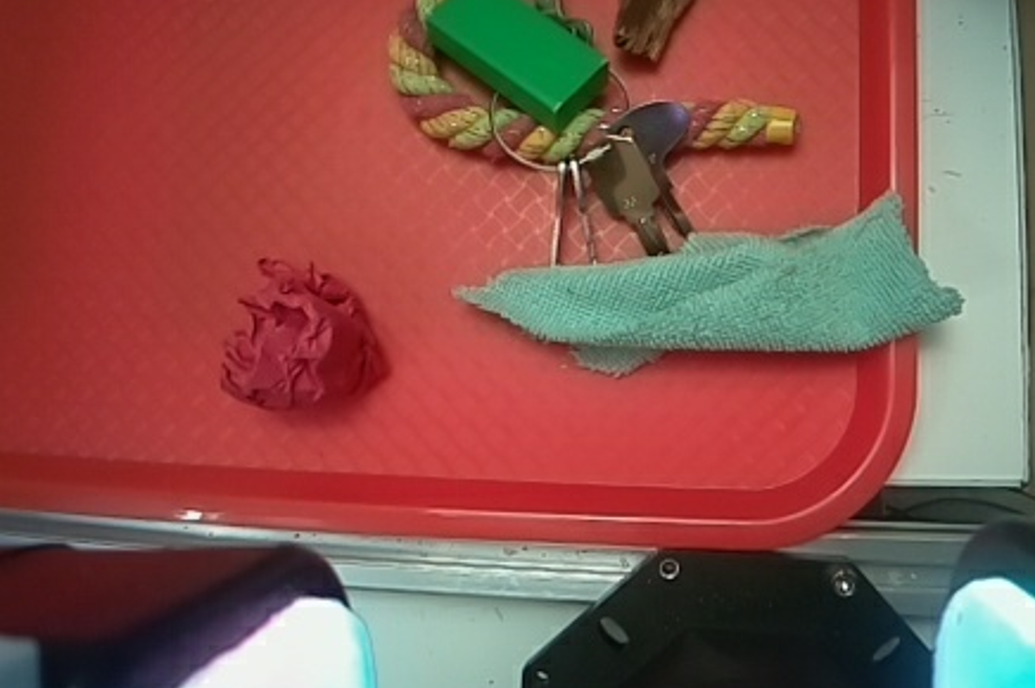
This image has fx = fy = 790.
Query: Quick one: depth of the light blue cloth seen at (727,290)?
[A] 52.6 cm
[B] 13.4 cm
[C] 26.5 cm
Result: [C]
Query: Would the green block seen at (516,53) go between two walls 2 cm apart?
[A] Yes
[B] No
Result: [B]
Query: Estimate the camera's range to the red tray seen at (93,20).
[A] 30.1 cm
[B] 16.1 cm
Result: [A]
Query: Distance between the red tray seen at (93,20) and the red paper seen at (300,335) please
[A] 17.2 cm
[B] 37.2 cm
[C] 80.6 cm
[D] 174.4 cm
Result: [A]
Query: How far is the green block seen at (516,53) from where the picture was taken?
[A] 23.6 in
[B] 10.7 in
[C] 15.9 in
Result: [B]
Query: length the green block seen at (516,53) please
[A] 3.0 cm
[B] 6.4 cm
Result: [B]
